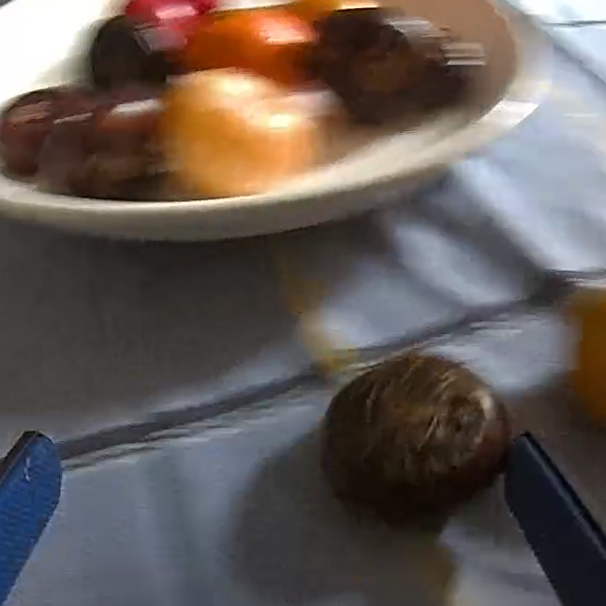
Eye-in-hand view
Say someone nudges the dark brown round fruit at [413, 432] straight toward the middle of the picture. Would it slide right or left?
left
Sweeping your eyes across from the left edge, would the dark brown round fruit at [413, 432] be seen after or before the midpoint?
after
